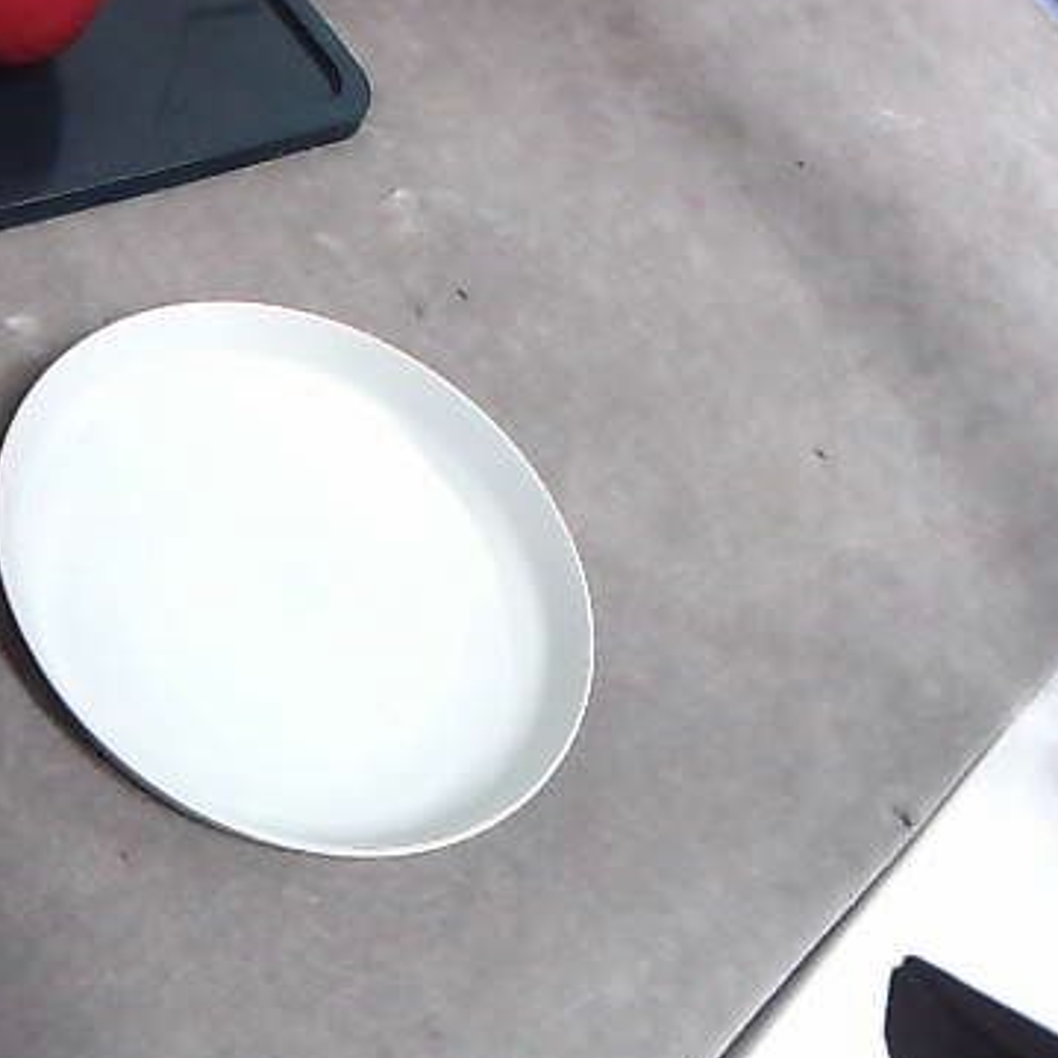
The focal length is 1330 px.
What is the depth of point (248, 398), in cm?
42.8
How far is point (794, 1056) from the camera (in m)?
0.408
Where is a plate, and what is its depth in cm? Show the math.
Location: (295, 577)
Opposite edges: (36, 389), (551, 775)
Span in the image = √((551 - 36)² + (775 - 389)²) = 644 px
Real span ≈ 18.7 cm
Depth = focal length · real span / span in the image = 1330 · 18.7 / 644 = 38.6 cm
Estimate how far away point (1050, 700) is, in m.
0.550
